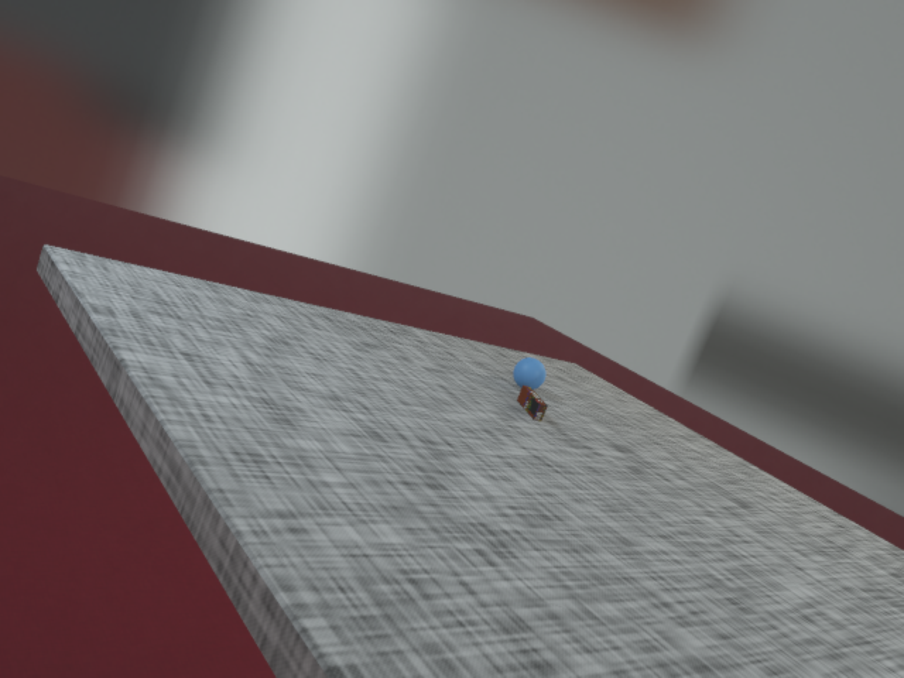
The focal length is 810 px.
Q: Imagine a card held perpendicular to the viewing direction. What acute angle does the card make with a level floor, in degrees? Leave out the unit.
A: 80
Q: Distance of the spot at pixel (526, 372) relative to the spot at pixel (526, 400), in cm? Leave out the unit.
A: 8.5
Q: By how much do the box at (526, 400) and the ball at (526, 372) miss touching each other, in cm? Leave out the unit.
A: 5.5
